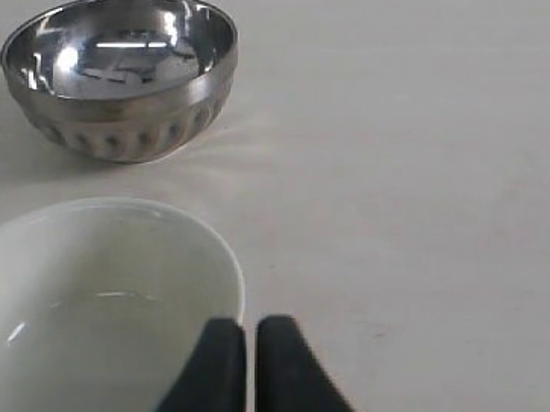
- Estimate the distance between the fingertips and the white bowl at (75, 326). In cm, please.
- The gap from the gripper tips to the white bowl at (75, 326) is around 24.0 cm.
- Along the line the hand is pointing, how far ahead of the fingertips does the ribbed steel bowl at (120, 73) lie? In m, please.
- Looking down the gripper's axis, the fingertips are behind the ribbed steel bowl at (120, 73) by 0.360 m.
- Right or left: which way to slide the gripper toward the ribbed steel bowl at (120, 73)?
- To bring the tool in line with the ribbed steel bowl at (120, 73), nudge it left.
